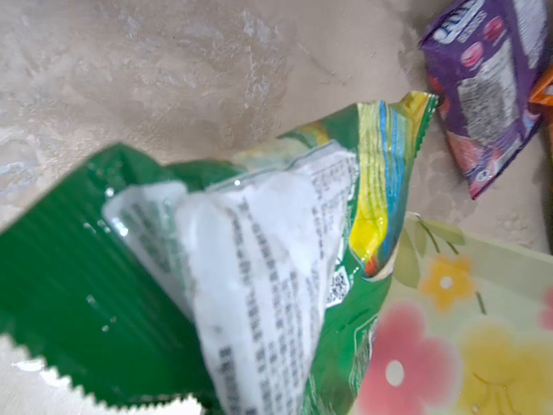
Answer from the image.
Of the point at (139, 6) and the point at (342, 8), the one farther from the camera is the point at (342, 8).
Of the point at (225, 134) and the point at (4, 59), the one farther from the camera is the point at (225, 134).
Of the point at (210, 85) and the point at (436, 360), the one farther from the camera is the point at (210, 85).
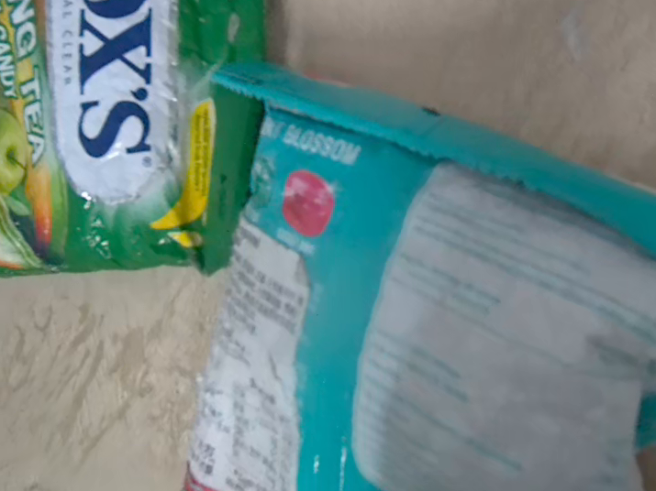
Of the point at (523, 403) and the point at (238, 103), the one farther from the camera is the point at (238, 103).
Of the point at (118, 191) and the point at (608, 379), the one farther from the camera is the point at (118, 191).
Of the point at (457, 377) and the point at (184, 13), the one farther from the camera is the point at (184, 13).
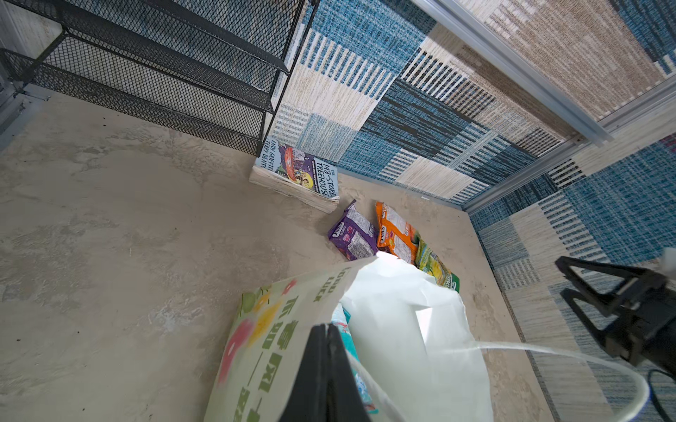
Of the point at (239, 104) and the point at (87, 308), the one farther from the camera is the point at (239, 104).
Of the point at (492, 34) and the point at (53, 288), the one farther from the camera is the point at (492, 34).
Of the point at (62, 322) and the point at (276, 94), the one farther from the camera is the point at (276, 94).
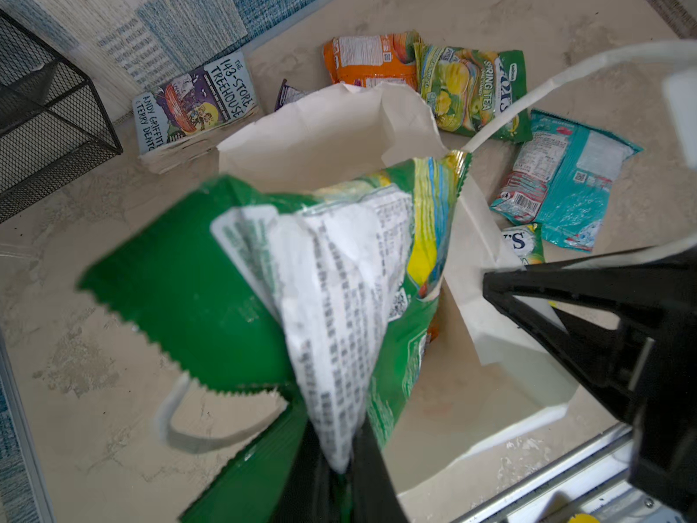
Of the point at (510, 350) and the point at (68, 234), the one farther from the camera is the point at (68, 234).
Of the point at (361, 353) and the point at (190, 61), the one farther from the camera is the point at (190, 61).
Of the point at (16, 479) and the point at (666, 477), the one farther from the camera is the point at (16, 479).
